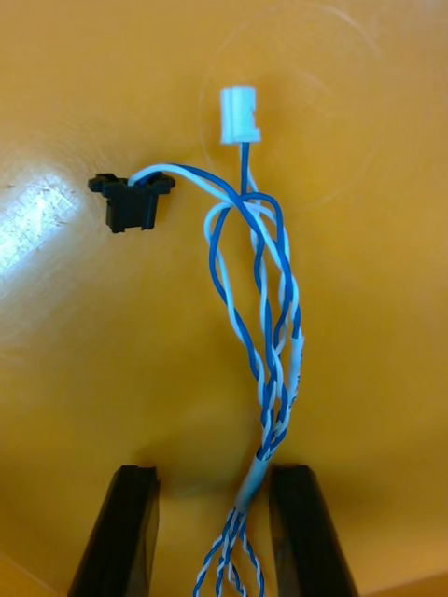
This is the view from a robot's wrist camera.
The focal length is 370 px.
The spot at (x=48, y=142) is 0 mm above the table.
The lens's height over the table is 74 mm.
